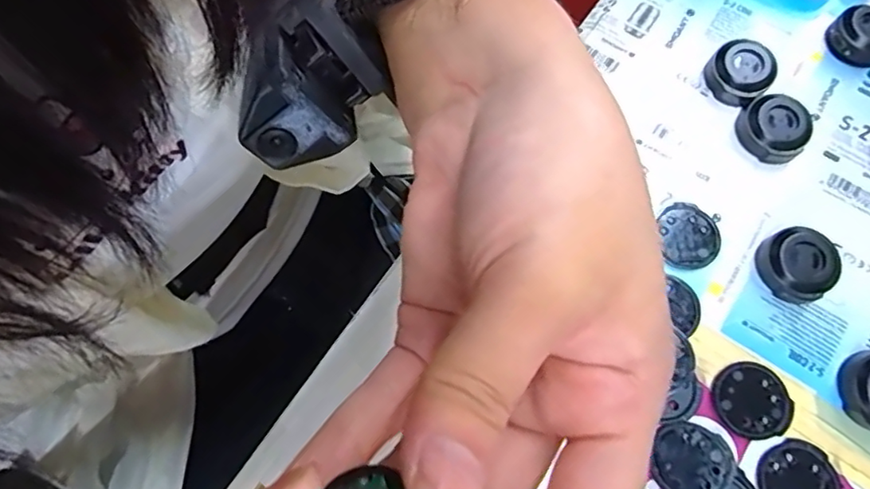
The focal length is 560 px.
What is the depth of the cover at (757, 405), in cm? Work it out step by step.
Endpoints: (712, 402), (793, 402)
True span ~ 3.3 cm
Apparent span = 793 - 712 = 81 px
Distance = focal length * true span / apparent span = 560 * 3.3 / 81 = 22.8 cm
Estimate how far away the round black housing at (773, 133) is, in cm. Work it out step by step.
Endpoints: (734, 129), (812, 129)
True span ~ 3.6 cm
Apparent span = 812 - 734 = 78 px
Distance = focal length * true span / apparent span = 560 * 3.6 / 78 = 25.8 cm
